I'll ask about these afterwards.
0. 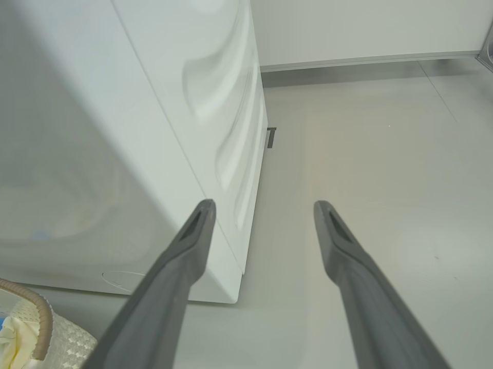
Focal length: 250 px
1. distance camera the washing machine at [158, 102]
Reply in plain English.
It's about 17.5 cm away.
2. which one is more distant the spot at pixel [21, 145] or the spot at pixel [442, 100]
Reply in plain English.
The more distant is the spot at pixel [442, 100].
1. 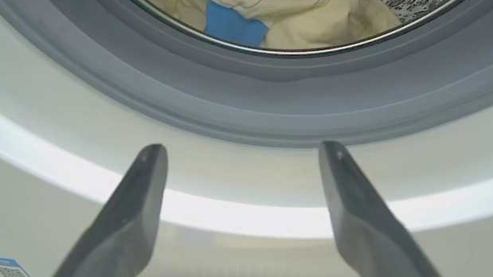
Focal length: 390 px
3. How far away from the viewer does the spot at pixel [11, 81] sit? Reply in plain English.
It's 22.1 cm away.
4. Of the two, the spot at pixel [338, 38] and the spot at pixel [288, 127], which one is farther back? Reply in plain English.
The spot at pixel [338, 38] is further away.
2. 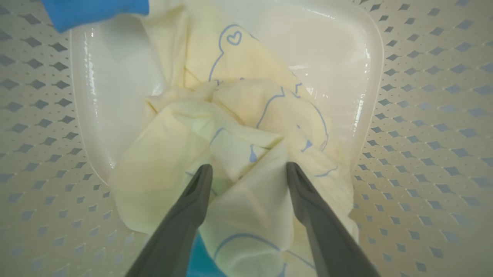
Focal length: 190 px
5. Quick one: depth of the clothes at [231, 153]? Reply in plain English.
Maybe 10.3 cm.
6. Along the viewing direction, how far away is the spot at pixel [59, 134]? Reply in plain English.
It's about 13.0 cm away.
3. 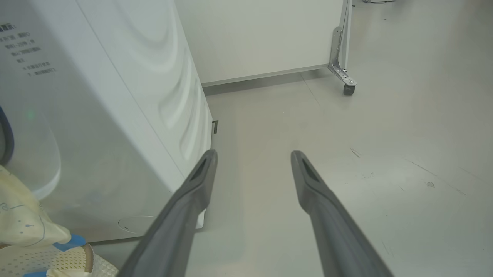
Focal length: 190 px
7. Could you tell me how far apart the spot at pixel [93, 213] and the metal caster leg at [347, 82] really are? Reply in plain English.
That's roughly 94.0 cm.
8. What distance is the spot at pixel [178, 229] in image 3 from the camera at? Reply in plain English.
It's about 6.4 cm away.
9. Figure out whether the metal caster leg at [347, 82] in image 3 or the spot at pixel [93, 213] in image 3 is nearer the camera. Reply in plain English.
The spot at pixel [93, 213] in image 3.
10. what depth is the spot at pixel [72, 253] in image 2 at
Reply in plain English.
11.6 cm or so.
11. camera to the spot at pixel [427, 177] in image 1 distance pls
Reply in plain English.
Roughly 23.1 cm from the viewpoint.
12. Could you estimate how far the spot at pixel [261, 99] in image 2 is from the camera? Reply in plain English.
The spot at pixel [261, 99] in image 2 sits about 12.1 cm away.
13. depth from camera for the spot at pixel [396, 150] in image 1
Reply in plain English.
Estimated at 21.1 cm.
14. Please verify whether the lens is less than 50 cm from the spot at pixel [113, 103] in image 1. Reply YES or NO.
YES
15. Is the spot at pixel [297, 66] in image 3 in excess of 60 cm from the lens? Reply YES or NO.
YES
